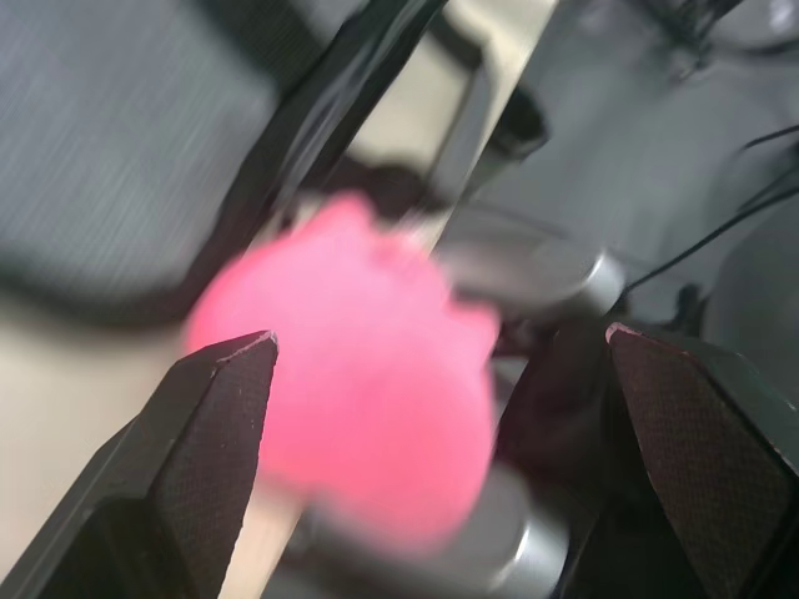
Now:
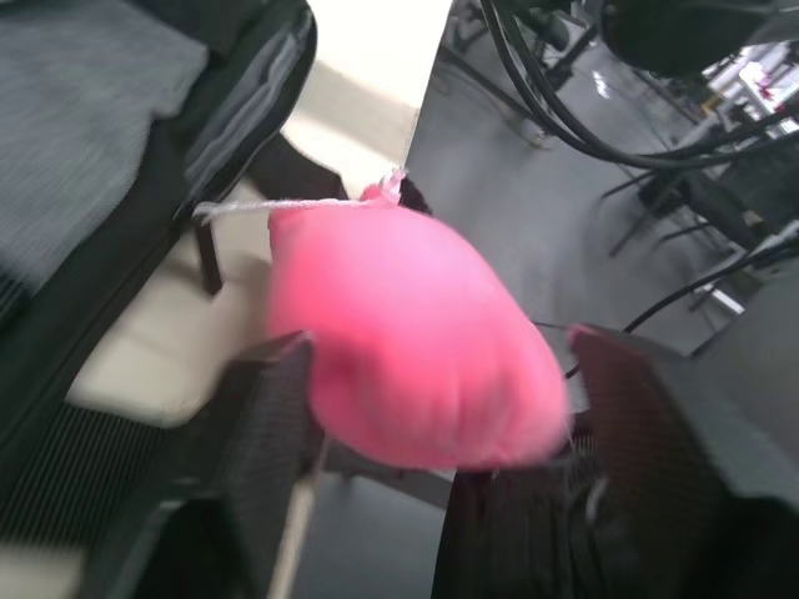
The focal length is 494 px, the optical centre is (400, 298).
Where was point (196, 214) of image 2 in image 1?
moved
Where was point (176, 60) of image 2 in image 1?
out of view
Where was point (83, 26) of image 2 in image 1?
out of view
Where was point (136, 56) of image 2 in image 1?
out of view
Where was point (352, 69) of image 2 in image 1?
out of view
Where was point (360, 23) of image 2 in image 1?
out of view
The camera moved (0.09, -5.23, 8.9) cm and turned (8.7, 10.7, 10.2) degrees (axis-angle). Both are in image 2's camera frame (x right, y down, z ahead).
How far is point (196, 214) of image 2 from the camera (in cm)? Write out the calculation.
In image 1: it moved, so can't triangulate
Depth ≈ 15.0 cm
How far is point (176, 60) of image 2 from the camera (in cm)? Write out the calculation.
In image 1: out of view, so can't triangulate
Depth ≈ 16.0 cm
